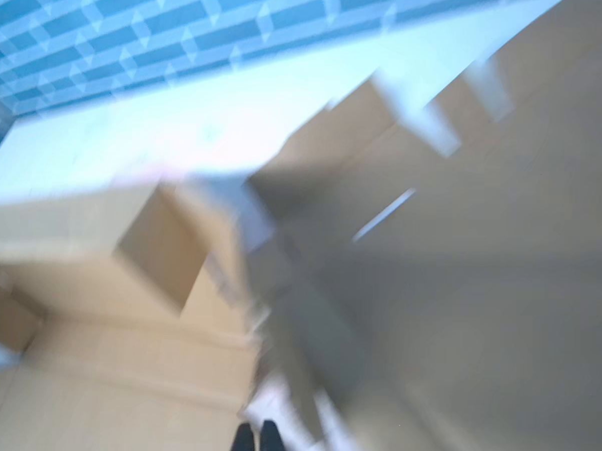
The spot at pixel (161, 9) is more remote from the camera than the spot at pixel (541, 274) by 215 millimetres.
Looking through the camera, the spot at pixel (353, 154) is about 334 millimetres away.
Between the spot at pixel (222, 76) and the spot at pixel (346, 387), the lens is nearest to the spot at pixel (346, 387).
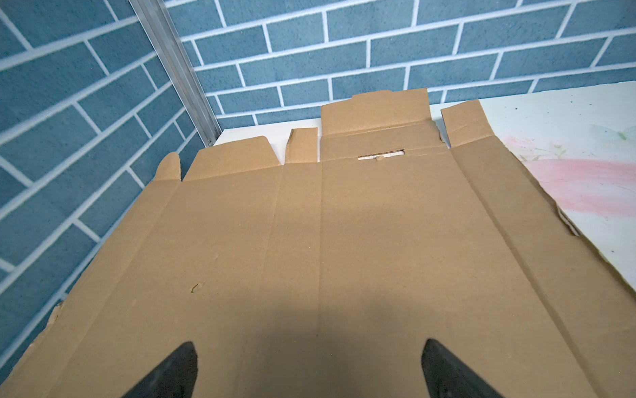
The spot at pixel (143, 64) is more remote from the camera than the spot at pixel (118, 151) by 49 millimetres.
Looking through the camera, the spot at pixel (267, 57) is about 400 millimetres away.
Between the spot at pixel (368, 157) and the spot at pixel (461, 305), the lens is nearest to the spot at pixel (461, 305).
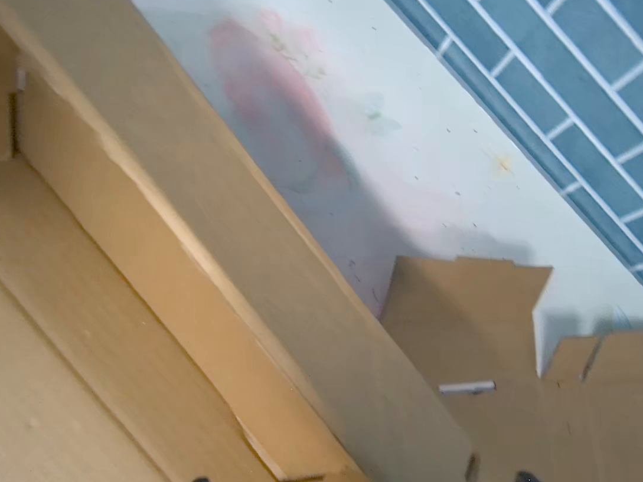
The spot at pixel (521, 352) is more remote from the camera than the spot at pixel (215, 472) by 96 millimetres.
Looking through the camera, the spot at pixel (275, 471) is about 263 millimetres away.
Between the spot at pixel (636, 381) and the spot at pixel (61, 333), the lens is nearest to the spot at pixel (61, 333).
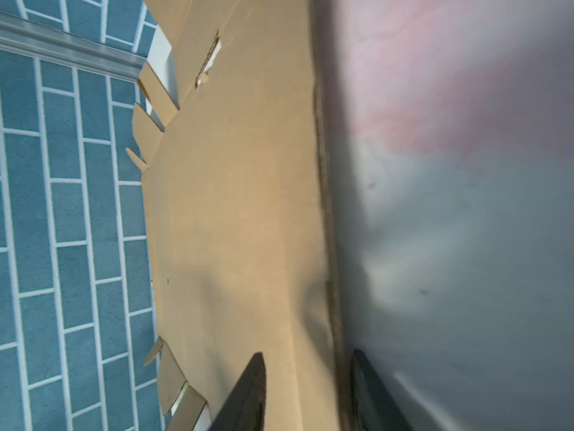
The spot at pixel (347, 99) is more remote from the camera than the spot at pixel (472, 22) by 32 millimetres.
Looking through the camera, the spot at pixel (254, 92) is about 136 millimetres away.
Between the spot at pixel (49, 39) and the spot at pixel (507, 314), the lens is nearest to the spot at pixel (507, 314).
